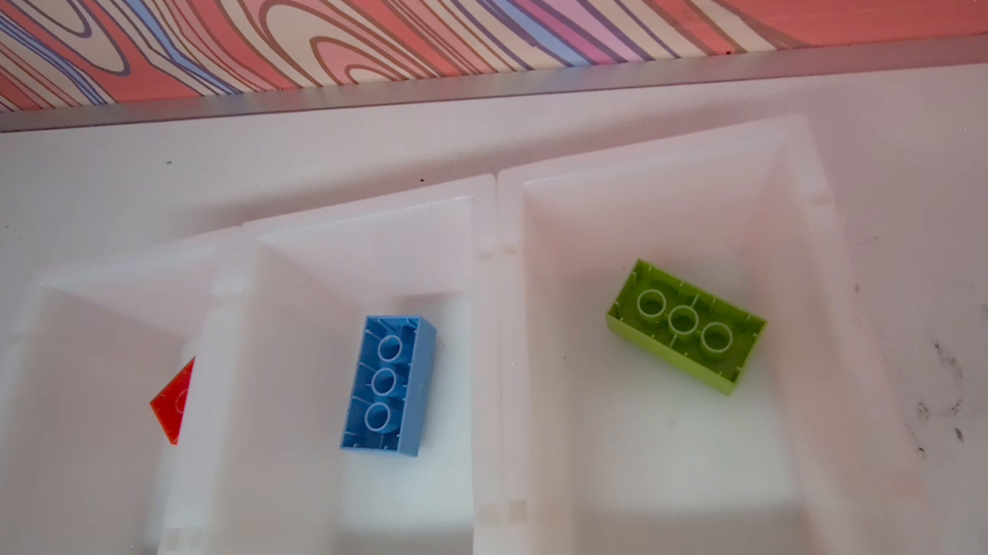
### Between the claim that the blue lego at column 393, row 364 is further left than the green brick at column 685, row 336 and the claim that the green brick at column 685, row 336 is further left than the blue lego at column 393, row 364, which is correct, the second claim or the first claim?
The first claim.

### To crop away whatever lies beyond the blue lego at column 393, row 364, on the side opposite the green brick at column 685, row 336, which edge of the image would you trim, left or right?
Left.

